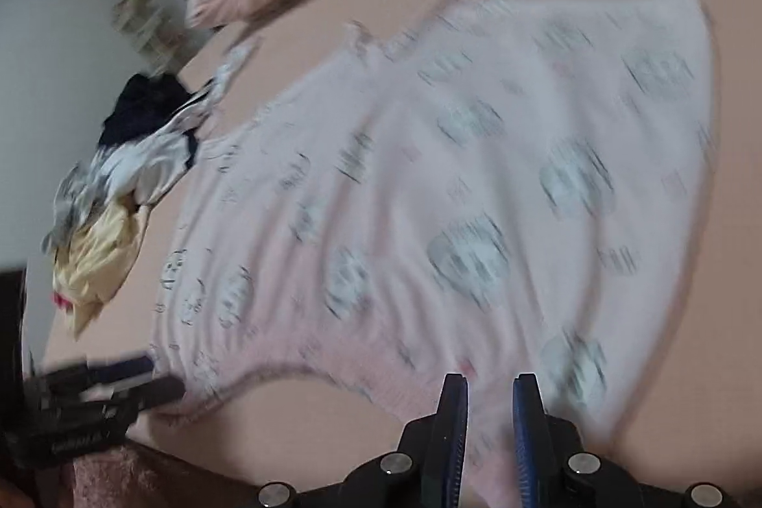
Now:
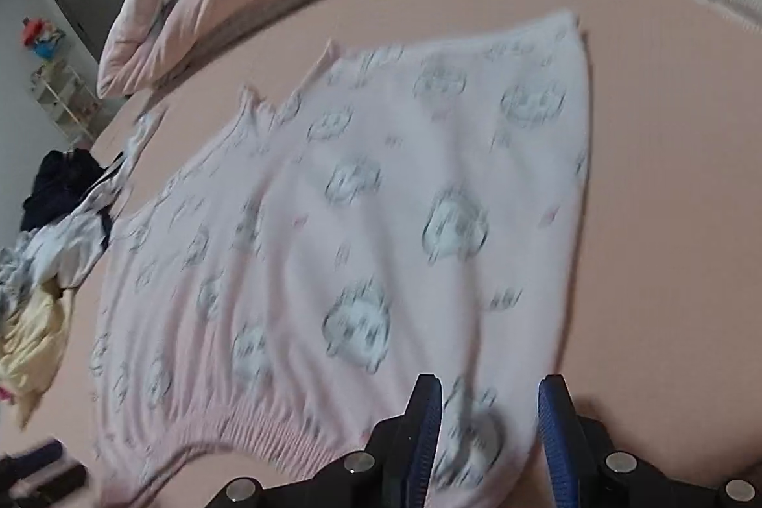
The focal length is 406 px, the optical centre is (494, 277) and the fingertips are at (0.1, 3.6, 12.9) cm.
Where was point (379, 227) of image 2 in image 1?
[495, 168]
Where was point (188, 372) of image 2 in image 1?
[272, 292]
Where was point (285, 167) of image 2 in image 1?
[395, 103]
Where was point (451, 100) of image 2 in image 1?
[572, 56]
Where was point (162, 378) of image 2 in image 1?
[241, 296]
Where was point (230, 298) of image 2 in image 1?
[328, 223]
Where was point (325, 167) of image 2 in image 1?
[439, 106]
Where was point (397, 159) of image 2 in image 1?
[516, 105]
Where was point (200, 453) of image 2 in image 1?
[277, 375]
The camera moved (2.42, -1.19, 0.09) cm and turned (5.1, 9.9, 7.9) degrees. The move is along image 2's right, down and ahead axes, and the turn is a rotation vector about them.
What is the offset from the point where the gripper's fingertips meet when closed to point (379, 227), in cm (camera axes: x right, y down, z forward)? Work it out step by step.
Same point in image 1: (495, 168)
Lens distortion: too large to triangulate
Estimated depth ≈ 22.4 cm
Right of the camera ≈ -6.6 cm
Down from the camera ≈ -2.9 cm
Offset = (right, down, depth) − fingertips = (-6.6, -2.9, 22.4) − (0.1, 3.6, 12.9) = (-6.7, -6.5, 9.5) cm
Between the fingers? no
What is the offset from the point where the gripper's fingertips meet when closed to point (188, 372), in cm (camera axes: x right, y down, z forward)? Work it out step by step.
Same point in image 1: (272, 292)
Lens distortion: too large to triangulate
Estimated depth ≈ 20.3 cm
Right of the camera ≈ -19.9 cm
Down from the camera ≈ 6.2 cm
Offset = (right, down, depth) − fingertips = (-19.9, 6.2, 20.3) − (0.1, 3.6, 12.9) = (-20.0, 2.6, 7.4) cm
Between the fingers? no
